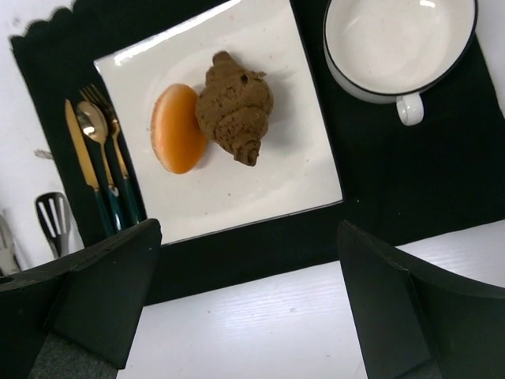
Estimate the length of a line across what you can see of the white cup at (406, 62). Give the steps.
Actual size ~ 9.3 cm
Opposite edges: (327, 62), (457, 62)
Size in pixels = 457 - 327 = 130 px
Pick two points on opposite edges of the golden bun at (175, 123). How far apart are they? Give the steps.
Actual size ~ 8.2 cm
Opposite edges: (168, 86), (186, 172)
Size in pixels = sqrt((186 - 168)**2 + (172 - 86)**2) = 88 px
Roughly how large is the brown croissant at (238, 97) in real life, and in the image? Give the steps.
Actual size ~ 6.9 cm
Opposite edges: (221, 146), (248, 70)
Size in pixels = sqrt((248 - 221)**2 + (146 - 70)**2) = 81 px
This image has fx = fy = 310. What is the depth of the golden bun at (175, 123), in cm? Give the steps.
Distance = focal length * actual size / size in pixels = 310 * 8.2 / 88 = 28.9 cm
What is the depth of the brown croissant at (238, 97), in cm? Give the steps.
Distance = focal length * actual size / size in pixels = 310 * 6.9 / 81 = 26.4 cm
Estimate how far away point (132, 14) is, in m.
0.33
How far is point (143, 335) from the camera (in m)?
0.39
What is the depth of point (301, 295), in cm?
33.1
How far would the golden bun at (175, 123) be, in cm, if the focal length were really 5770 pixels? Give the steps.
Distance = focal length * actual size / size in pixels = 5770 * 8.2 / 88 = 537.7 cm
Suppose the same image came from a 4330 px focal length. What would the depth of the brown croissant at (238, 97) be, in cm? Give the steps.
Distance = focal length * actual size / size in pixels = 4330 * 6.9 / 81 = 368.9 cm
